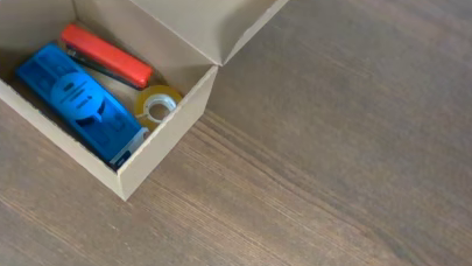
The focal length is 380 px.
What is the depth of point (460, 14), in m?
0.51
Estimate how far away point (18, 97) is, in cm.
31.4
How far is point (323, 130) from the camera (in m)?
0.44
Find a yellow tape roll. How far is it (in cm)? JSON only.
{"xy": [157, 99], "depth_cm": 41.6}
